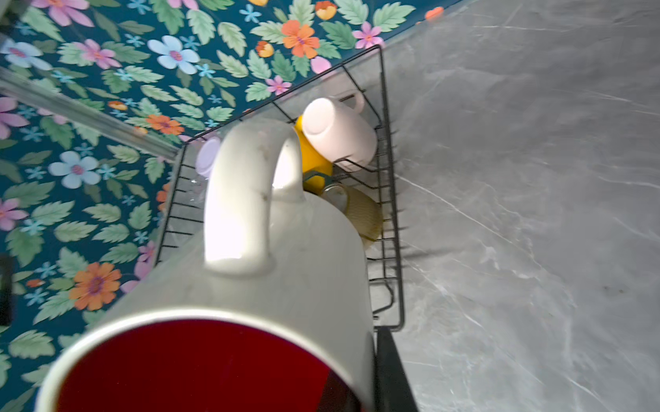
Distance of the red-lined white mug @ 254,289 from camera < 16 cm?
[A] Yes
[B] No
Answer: [A]
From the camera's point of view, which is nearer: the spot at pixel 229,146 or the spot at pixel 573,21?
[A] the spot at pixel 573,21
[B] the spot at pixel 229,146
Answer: [B]
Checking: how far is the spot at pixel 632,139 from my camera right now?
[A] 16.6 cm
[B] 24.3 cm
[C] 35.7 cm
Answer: [B]
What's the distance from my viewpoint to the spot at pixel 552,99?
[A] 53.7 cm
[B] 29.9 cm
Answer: [B]
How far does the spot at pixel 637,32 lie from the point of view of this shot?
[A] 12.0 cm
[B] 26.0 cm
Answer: [B]
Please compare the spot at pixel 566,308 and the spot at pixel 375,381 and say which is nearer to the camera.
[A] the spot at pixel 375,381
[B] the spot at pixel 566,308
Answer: [A]
